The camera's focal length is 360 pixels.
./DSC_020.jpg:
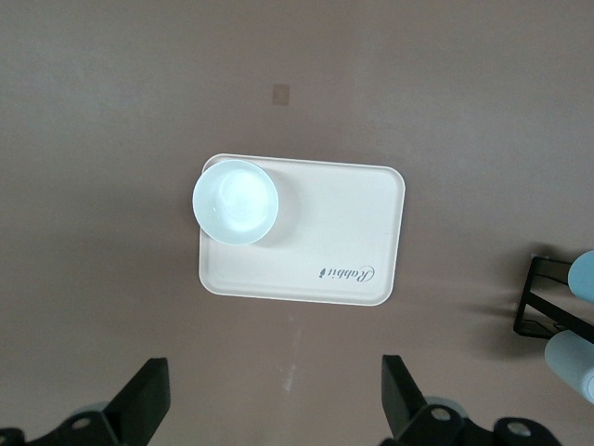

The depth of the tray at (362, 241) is 22.2 inches.
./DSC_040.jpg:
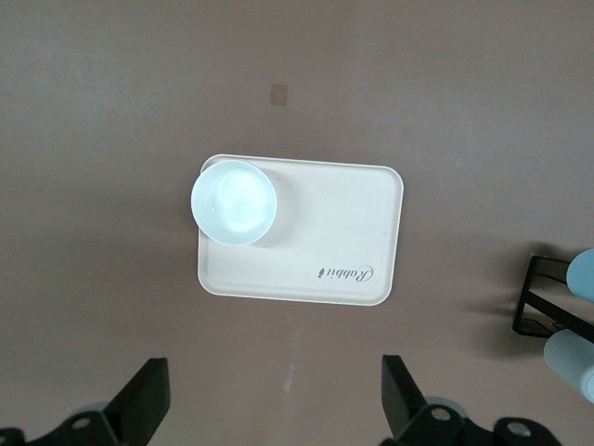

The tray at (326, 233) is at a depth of 22.1 inches.
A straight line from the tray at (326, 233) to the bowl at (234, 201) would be 5.9 inches long.
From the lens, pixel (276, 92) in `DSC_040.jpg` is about 20.8 inches away.
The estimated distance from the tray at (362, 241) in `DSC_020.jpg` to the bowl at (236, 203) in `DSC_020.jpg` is 8.0 inches.
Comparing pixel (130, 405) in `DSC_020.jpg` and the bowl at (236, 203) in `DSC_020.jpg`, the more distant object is the bowl at (236, 203) in `DSC_020.jpg`.
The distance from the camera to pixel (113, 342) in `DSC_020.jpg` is 23.6 inches.
